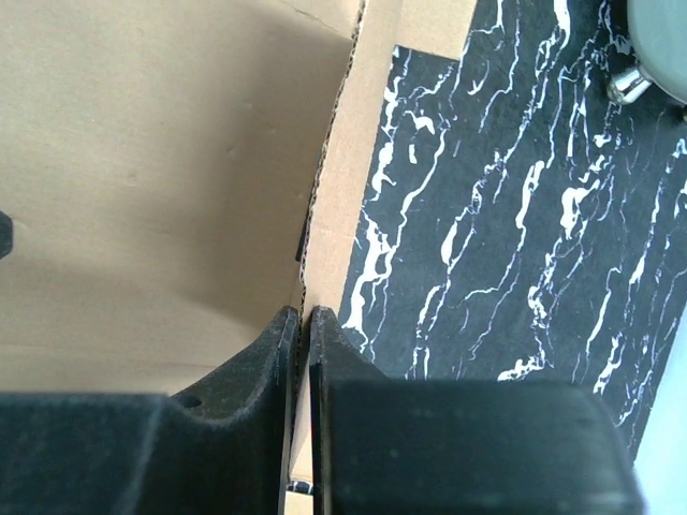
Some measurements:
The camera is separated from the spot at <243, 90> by 0.22 metres.
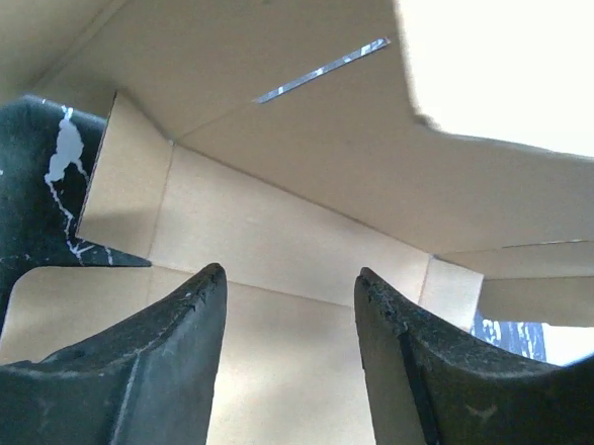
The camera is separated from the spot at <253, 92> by 0.16 metres.
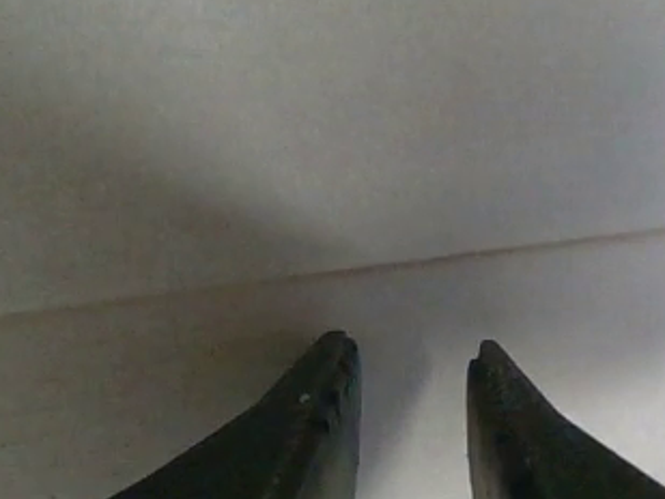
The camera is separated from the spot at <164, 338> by 0.13 metres.
